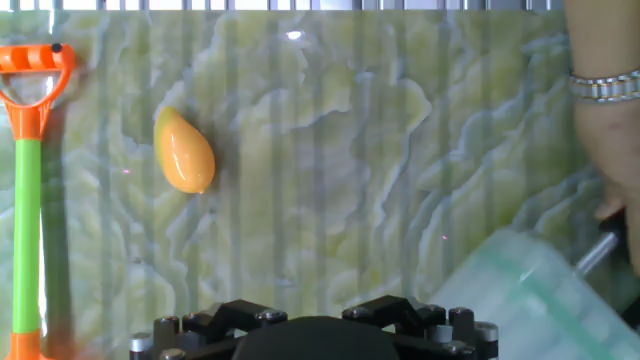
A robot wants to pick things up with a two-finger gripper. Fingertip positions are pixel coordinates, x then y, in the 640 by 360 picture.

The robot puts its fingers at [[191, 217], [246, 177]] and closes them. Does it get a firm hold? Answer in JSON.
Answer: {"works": false, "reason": "slips"}

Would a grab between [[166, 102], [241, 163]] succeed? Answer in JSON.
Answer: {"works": false, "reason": "slips"}

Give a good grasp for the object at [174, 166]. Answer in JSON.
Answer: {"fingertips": [[157, 179], [211, 127]]}

